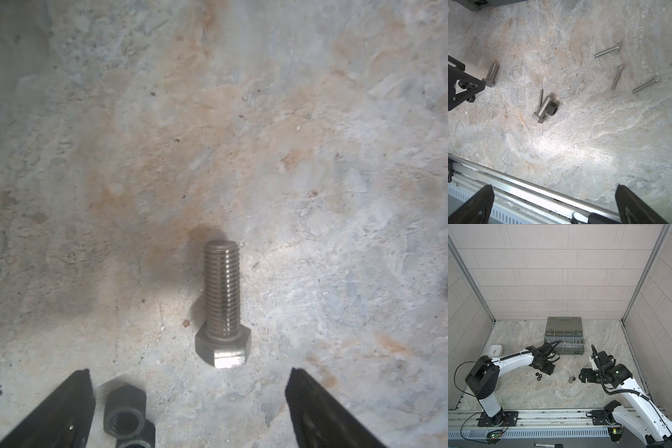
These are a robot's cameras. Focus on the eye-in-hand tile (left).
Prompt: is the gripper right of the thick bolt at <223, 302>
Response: No.

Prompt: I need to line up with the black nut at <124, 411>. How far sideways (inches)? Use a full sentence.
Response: The lateral move that lines the hand up with the black nut at <124, 411> is 1.3in to the left.

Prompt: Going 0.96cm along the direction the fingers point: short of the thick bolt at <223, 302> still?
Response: Yes.

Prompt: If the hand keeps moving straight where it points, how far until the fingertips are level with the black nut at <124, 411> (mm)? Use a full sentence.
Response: Along the tool axis, the black nut at <124, 411> sits beyond the tool tip by 16mm.

